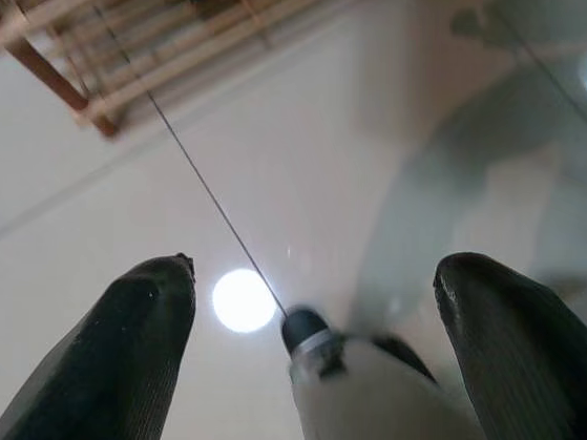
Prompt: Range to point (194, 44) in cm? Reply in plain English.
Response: Maybe 65.0 centimeters.

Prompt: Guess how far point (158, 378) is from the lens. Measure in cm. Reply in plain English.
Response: 7.6 centimeters.

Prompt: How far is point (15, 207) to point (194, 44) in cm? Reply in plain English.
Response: Roughly 36.5 centimeters in a straight line.

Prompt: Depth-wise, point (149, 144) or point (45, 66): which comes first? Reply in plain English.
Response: Point (45, 66) is closer.

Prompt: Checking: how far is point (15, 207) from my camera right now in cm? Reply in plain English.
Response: Roughly 63.5 centimeters.

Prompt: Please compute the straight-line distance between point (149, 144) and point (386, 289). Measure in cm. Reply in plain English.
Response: Straight line: 41.3 centimeters.

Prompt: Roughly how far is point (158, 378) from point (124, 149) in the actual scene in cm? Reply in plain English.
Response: Estimated: 62.2 centimeters.

